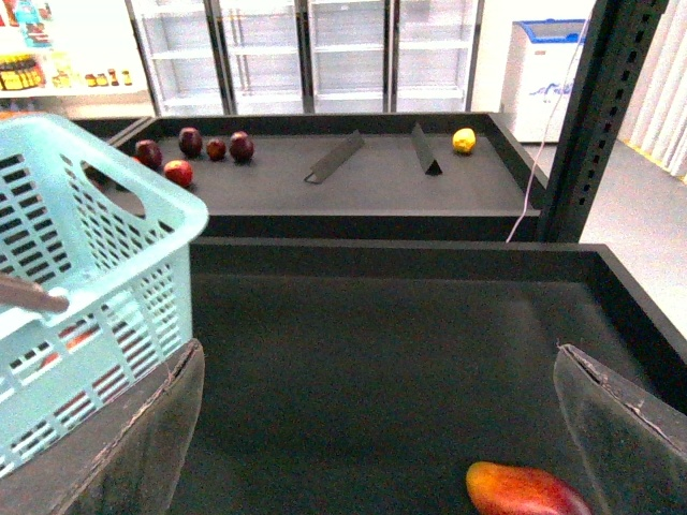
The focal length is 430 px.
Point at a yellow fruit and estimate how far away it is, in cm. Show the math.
Pixel: (465, 138)
Opposite edges: (464, 128), (464, 155)
Apparent span = 155 - 128 = 27 px
Real span ≈ 8.1 cm
Distance from the camera = focal length · real span / apparent span = 430 · 8.1 / 27 = 129.0 cm
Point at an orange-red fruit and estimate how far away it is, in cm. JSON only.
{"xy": [527, 491], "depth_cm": 42.6}
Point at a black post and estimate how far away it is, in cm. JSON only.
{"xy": [601, 107], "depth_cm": 63.6}
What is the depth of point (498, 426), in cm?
53.5
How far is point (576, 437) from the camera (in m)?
0.089
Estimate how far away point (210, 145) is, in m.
1.294
